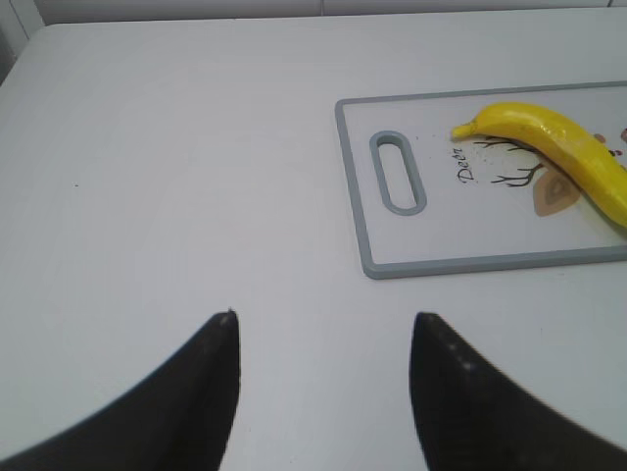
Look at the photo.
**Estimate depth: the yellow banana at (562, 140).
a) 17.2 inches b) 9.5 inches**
a

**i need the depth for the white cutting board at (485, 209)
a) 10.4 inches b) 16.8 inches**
b

